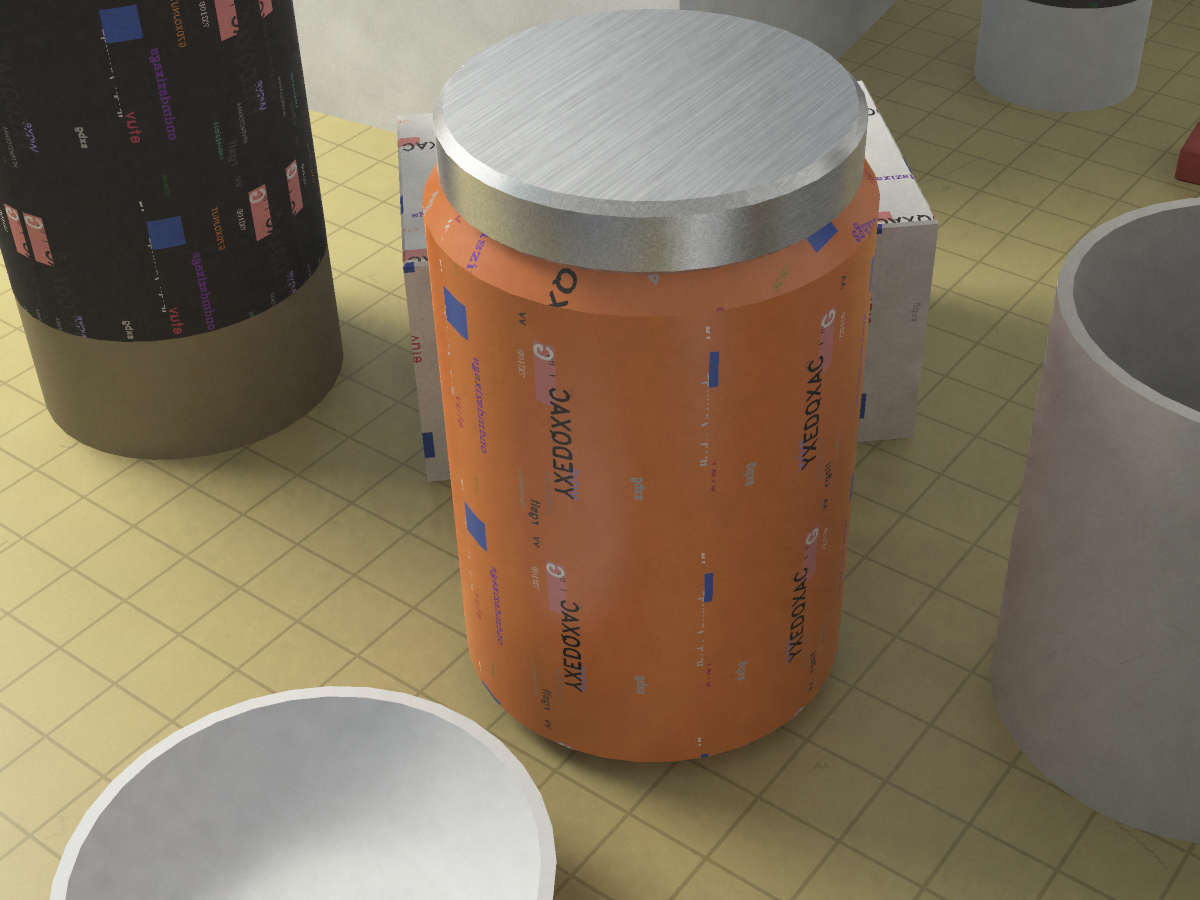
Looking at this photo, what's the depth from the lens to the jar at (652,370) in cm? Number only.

30.1

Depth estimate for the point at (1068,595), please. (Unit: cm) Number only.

34.0

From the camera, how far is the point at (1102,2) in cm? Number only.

58.5

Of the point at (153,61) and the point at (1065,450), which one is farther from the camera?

point at (153,61)

